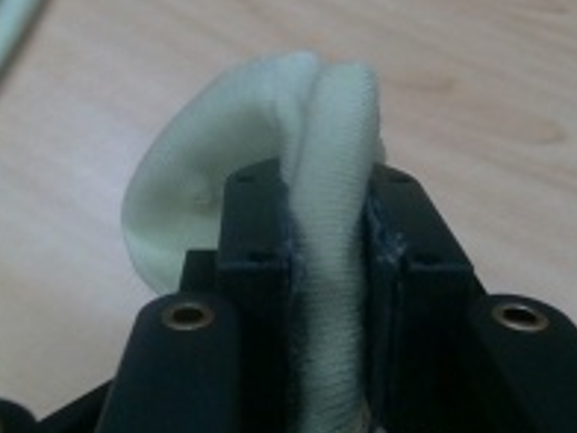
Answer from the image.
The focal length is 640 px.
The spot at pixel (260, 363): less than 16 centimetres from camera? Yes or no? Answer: yes
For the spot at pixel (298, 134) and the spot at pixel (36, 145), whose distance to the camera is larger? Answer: spot at pixel (36, 145)
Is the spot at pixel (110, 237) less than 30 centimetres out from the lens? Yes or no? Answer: yes
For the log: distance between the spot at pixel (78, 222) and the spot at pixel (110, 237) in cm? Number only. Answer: 1.2
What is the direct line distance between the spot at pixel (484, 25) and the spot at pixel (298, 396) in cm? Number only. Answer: 21.4
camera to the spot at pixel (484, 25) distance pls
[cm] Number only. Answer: 25.6
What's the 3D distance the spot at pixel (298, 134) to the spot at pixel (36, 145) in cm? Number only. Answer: 14.7
